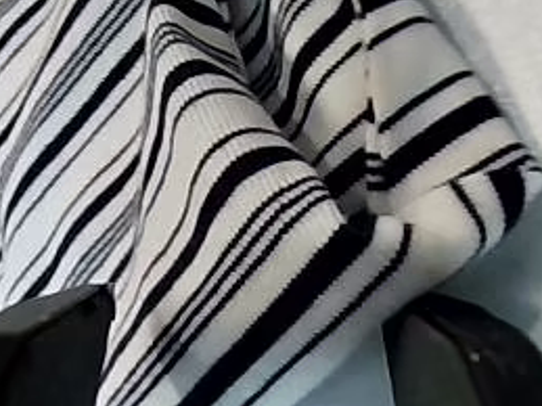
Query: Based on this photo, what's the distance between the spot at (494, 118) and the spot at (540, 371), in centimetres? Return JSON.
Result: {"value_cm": 3.9}
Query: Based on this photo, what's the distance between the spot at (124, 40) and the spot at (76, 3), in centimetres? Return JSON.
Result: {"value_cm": 3.0}
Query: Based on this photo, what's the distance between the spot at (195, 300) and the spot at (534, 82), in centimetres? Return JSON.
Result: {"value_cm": 6.1}
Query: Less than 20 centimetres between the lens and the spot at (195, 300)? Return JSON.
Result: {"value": true}
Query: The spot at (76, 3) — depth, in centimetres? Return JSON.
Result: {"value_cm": 18.1}
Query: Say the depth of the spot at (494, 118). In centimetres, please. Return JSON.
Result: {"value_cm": 9.1}
